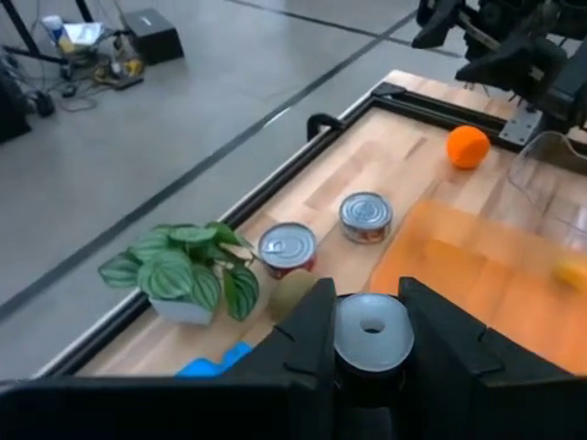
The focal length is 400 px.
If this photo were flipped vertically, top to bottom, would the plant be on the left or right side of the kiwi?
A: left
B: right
A
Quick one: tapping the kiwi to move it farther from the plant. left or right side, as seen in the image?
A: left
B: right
A
